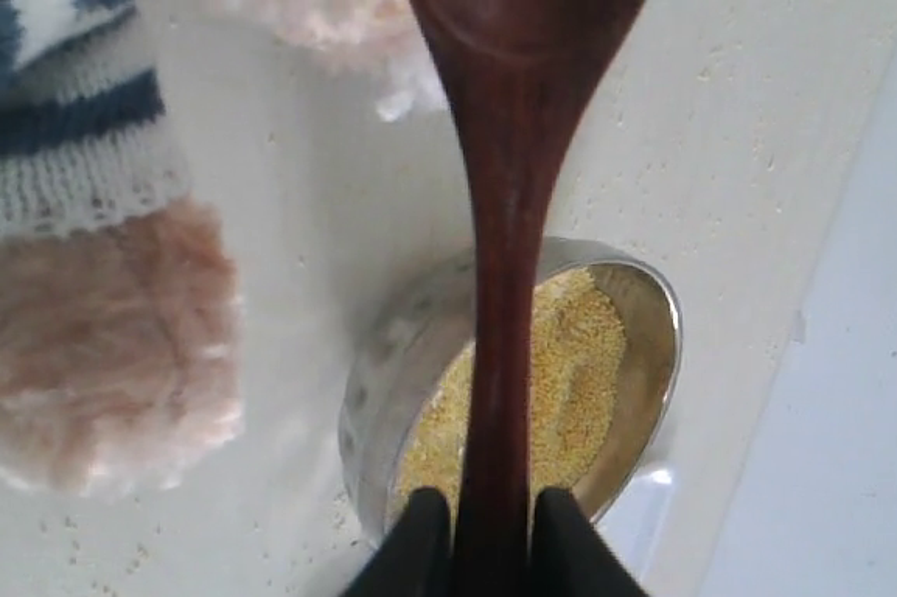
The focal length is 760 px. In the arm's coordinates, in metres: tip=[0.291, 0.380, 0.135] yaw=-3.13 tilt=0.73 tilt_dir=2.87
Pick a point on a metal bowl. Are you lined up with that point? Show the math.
Metal bowl: at (423, 330)
Where the gripper would land if lowered straight down: (147, 247)
Error right in the picture ≈ 0.057 m
Error up in the picture ≈ -0.026 m
Picture right, in the arm's axes = (cos(yaw), sin(yaw)) = (cos(-3.13), sin(-3.13)) = (-1.000, -0.012)
Picture up, in the arm's axes = (-sin(yaw), cos(yaw)) = (0.012, -1.000)
Move = error right × picture right + error up × picture up = 0.057 × (-1.000, -0.012) + (-0.026) × (0.012, -1.000) = (-0.057, 0.025) m
Target = tip + move = (0.291, 0.380) + (-0.057, 0.025) = (0.234, 0.405) m
Distance to move = √((-0.057)² + 0.025²) = 0.062 m
Lined up (within 0.02 m)? 0.062 ≥ 0.02, so no
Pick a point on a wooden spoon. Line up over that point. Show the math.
Wooden spoon: at (523, 62)
Where the gripper would land if lowered straight down: (147, 247)
Error right in the picture ≈ 0.021 m
Error up in the picture ≈ 0.067 m
Picture right, in the arm's axes = (cos(yaw), sin(yaw)) = (cos(-3.13), sin(-3.13)) = (-1.000, -0.012)
Picture up, in the arm's axes = (-sin(yaw), cos(yaw)) = (0.012, -1.000)
Move = error right × picture right + error up × picture up = 0.021 × (-1.000, -0.012) + 0.067 × (0.012, -1.000) = (-0.020, -0.067) m
Target = tip + move = (0.291, 0.380) + (-0.020, -0.067) = (0.271, 0.313) m
Distance to move = √((-0.020)² + (-0.067)²) = 0.070 m
Already lined up (within 0.02 m)? 0.070 ≥ 0.02, so no
